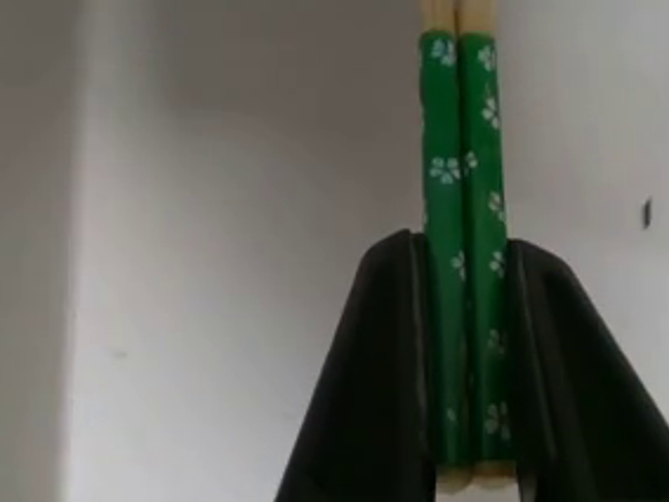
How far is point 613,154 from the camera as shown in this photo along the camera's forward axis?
0.216 meters

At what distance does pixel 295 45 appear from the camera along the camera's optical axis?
215mm

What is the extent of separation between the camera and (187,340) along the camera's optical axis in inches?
8.86

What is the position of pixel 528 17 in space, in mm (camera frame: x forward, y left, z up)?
(213, -54, 65)

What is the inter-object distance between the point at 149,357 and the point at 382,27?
4.48 inches

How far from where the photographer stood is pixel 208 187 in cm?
22.0

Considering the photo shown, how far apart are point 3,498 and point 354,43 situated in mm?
149

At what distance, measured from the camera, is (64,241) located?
21.6 centimetres

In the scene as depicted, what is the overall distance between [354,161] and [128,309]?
7.6cm

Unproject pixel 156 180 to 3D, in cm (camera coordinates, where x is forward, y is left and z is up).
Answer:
(21.9, 4.8, 1.9)

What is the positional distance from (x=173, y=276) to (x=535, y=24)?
124 millimetres

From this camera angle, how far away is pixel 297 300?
224 millimetres

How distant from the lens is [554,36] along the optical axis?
0.698ft

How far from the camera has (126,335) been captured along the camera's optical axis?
224 mm

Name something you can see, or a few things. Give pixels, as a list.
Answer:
- chopsticks (465, 142)
